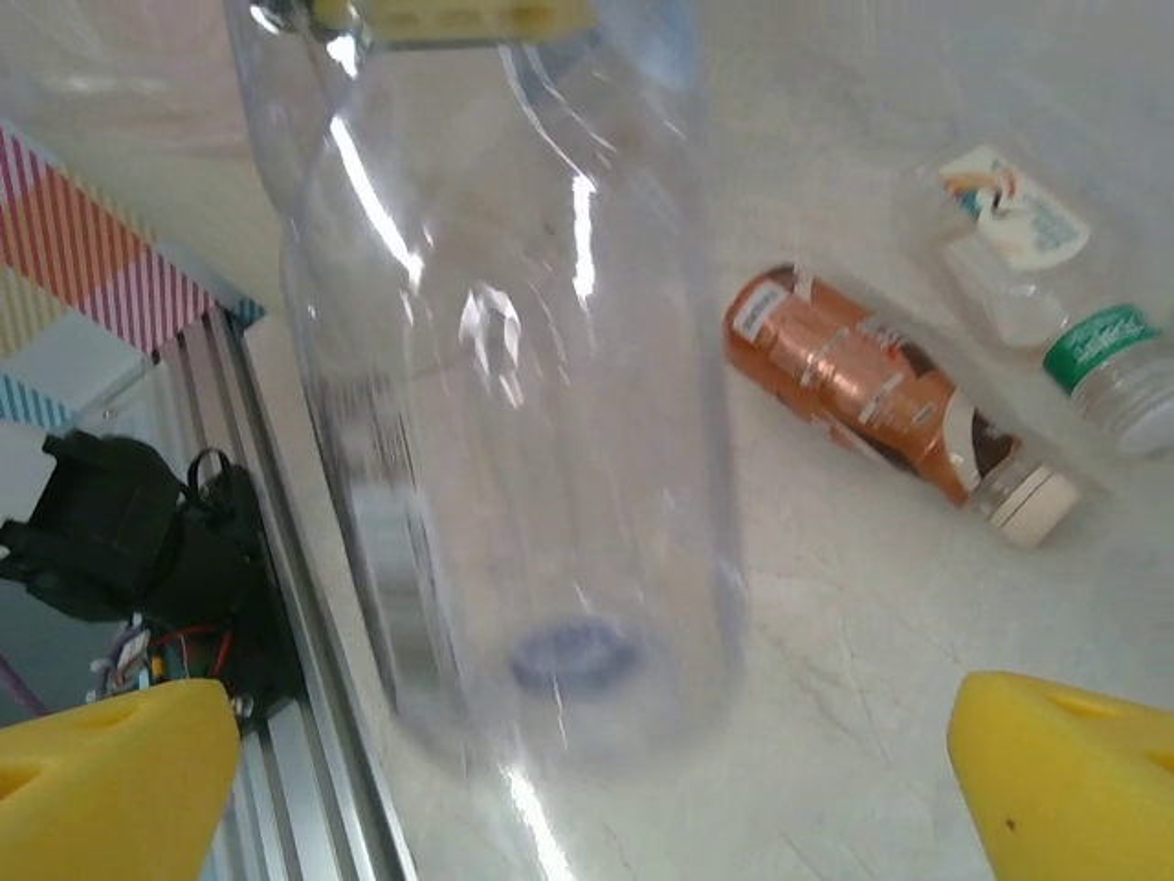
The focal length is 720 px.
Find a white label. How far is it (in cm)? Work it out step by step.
Position in the image: (1037, 234)
Opposite edges: (983, 236), (1035, 184)
Size in pixels = sqrt((1035 - 983)^2 + (236 - 184)^2) = 74 px
Physical size: about 3.3 cm
Distance = focal length * physical size / size in pixels = 720 * 3.3 / 74 = 32.1 cm
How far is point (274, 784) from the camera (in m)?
0.387
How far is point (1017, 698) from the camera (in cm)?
8.0
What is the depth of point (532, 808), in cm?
32.9
